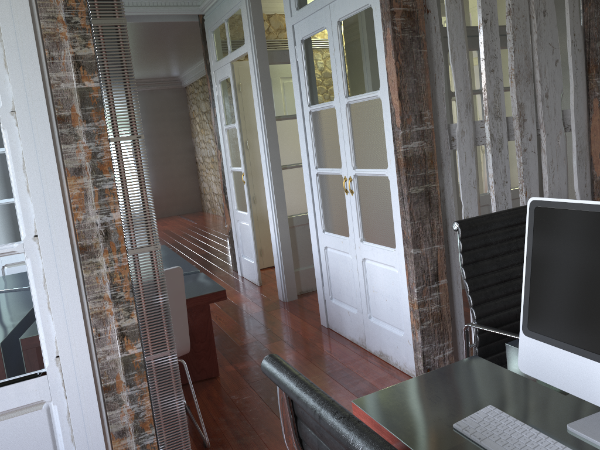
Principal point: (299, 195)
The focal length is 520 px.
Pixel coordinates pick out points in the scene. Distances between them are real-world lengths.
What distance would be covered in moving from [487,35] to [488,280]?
3.87 feet

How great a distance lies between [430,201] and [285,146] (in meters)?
2.43

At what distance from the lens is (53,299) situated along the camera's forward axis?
1.77 m

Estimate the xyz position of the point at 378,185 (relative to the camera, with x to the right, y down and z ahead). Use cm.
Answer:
(45, -6, 296)

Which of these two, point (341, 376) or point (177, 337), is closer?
point (177, 337)

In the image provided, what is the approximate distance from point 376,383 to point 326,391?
0.28 meters

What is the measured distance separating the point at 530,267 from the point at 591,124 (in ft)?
6.46

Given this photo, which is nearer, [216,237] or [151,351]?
[151,351]

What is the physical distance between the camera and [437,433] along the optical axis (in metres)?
1.15

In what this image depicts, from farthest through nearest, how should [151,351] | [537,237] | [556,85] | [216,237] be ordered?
[216,237] → [556,85] → [151,351] → [537,237]

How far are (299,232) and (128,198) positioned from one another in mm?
2940

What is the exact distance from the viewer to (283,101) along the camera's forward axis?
14.9ft

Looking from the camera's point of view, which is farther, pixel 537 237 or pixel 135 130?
pixel 135 130

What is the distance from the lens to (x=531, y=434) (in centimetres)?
109

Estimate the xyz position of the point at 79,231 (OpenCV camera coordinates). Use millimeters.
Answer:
(-755, 123, 1781)

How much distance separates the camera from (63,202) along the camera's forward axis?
1.78m

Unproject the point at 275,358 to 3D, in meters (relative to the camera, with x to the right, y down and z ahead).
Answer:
(-0.05, 0.30, 0.95)

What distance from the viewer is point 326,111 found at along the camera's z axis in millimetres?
3383

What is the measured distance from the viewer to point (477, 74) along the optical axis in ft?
29.5

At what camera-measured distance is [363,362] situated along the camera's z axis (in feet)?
10.5

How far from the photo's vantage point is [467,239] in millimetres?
2017

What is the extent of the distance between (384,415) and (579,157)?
6.97 ft

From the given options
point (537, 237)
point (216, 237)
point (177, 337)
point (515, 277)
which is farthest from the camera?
point (216, 237)
